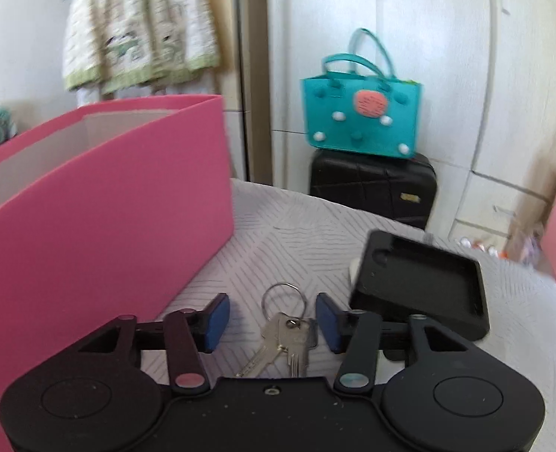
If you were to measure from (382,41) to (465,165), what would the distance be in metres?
0.46

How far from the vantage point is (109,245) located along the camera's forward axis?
10.8cm

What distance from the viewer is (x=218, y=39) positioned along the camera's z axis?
91.9 centimetres

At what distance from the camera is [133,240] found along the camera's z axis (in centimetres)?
12.2

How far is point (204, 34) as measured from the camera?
0.81 m

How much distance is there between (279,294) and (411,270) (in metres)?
0.09

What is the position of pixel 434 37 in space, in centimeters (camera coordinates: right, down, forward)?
(45.6, -54.9, 57.0)

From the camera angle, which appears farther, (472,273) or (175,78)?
(175,78)

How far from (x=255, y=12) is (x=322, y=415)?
3.876 ft

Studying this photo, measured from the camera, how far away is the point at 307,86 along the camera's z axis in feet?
2.11

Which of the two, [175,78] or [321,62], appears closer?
[321,62]

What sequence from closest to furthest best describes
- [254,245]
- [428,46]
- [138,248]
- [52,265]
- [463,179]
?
[52,265]
[138,248]
[254,245]
[428,46]
[463,179]

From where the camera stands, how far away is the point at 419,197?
655 mm

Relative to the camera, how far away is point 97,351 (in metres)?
0.07

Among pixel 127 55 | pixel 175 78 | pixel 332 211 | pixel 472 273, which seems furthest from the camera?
pixel 175 78

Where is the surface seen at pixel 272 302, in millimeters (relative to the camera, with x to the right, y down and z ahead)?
(-3, 47, 168)

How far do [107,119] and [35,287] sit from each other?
0.21 meters

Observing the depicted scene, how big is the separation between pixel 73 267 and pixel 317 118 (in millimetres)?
699

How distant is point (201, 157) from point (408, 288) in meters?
0.14

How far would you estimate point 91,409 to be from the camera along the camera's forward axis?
0.04 metres

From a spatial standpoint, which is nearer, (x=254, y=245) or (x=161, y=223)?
(x=161, y=223)

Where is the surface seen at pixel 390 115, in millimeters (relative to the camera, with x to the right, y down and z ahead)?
(280, -277, 614)

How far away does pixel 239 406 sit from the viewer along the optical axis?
0.159 ft
